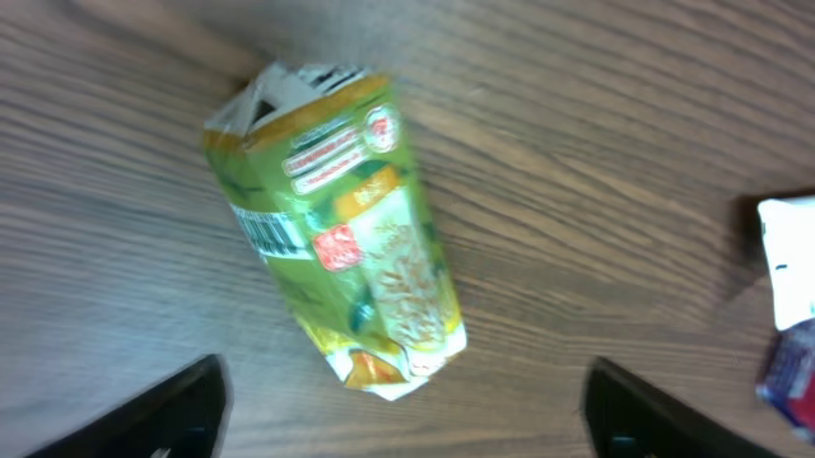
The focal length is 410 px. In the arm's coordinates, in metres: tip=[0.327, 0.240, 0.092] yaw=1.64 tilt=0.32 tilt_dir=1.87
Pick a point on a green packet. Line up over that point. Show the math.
Green packet: at (310, 154)
Where the gripper would land: (368, 301)
Offset right in the image ≈ -0.015 m
Offset up in the image ≈ 0.046 m
Image right, in the arm's axes = (cos(yaw), sin(yaw)) = (cos(1.64), sin(1.64)) = (-0.069, 0.998)
Image up, in the arm's axes = (-sin(yaw), cos(yaw)) = (-0.998, -0.069)
Move = offset right * image right + offset up * image up = -0.015 * (-0.069, 0.998) + 0.046 * (-0.998, -0.069) = (-0.045, -0.018) m
New position = tip + move = (0.327, 0.240) + (-0.045, -0.018) = (0.282, 0.222) m
Length of the move = sqrt((-0.045)^2 + (-0.018)^2) = 0.048 m
Lined up already (within 0.02 m)? 0.048 >= 0.02, so no
